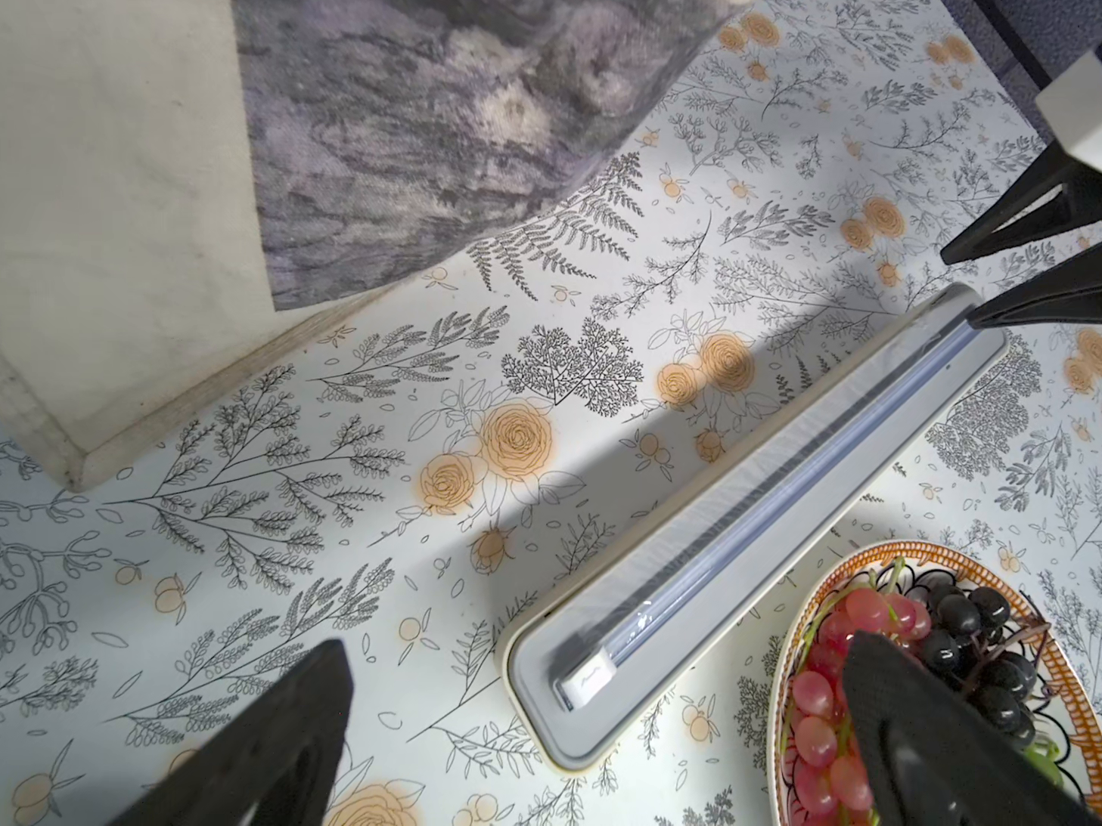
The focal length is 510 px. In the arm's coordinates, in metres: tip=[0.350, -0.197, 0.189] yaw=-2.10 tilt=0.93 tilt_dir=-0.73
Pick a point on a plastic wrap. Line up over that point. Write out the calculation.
Plastic wrap: at (625, 626)
Where the gripper would land: (519, 641)
Gap right in the image ≈ 0.041 m
Gap up in the image ≈ 0.005 m
Image right, in the arm's axes = (cos(yaw), sin(yaw)) = (cos(-2.10), sin(-2.10)) = (-0.505, -0.863)
Image up, in the arm's axes = (-sin(yaw), cos(yaw)) = (0.863, -0.505)
Move = gap right × image right + gap up × image up = 0.041 × (-0.505, -0.863) + 0.005 × (0.863, -0.505) = (-0.016, -0.038) m
New position = tip + move = (0.350, -0.197) + (-0.016, -0.038) = (0.334, -0.235) m
Distance to move = √((-0.016)² + (-0.038)²) = 0.041 m
Already lined up (within 0.02 m)? 0.041 ≥ 0.02, so no
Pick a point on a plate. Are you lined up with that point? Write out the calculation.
Plate: at (1069, 720)
Where the gripper would land: (519, 641)
Gap right in the image ≈ 0.307 m
Gap up in the image ≈ -0.040 m
Image right, in the arm's axes = (cos(yaw), sin(yaw)) = (cos(-2.10), sin(-2.10)) = (-0.505, -0.863)
Image up, in the arm's axes = (-sin(yaw), cos(yaw)) = (0.863, -0.505)
Move = gap right × image right + gap up × image up = 0.307 × (-0.505, -0.863) + (-0.040) × (0.863, -0.505) = (-0.190, -0.245) m
New position = tip + move = (0.350, -0.197) + (-0.190, -0.245) = (0.160, -0.442) m
Distance to move = √((-0.190)² + (-0.245)²) = 0.310 m
Lined up (within 0.02 m)? 0.310 ≥ 0.02, so no
